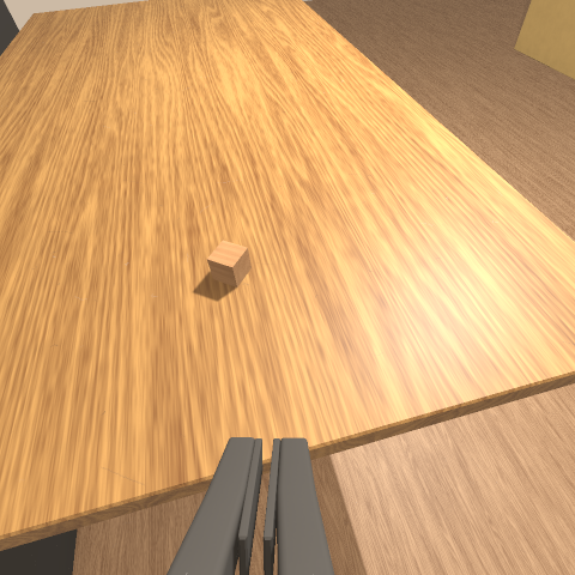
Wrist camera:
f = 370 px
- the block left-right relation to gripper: left
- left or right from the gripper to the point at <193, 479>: left
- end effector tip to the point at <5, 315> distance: 37.4 cm
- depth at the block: 36.4 cm
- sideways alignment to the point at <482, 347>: right by 17.1 cm
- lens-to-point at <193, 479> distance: 26.5 cm
